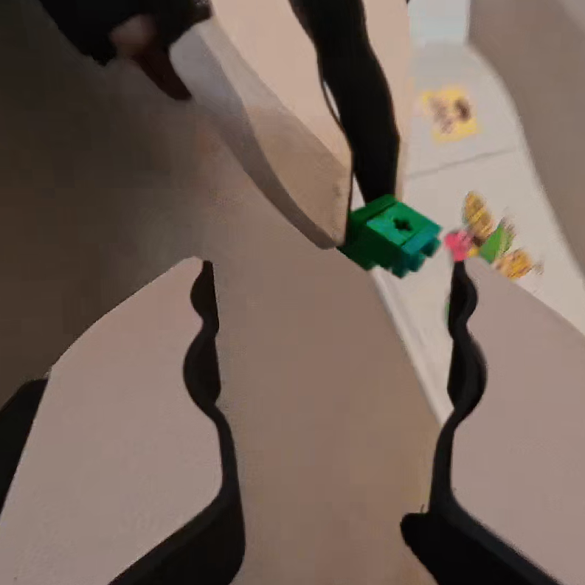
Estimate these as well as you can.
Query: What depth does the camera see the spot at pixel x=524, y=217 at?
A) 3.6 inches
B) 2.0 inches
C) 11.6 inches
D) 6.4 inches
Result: C)
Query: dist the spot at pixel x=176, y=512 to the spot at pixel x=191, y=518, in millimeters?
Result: 2 millimeters.
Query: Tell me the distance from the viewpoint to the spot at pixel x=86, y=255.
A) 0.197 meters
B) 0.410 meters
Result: A)
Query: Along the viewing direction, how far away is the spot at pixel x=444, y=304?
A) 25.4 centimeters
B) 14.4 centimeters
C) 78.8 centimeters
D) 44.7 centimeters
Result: A)
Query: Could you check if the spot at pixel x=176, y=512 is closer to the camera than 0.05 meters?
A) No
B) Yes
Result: A)
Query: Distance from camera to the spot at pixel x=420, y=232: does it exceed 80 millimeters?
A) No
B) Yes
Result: B)
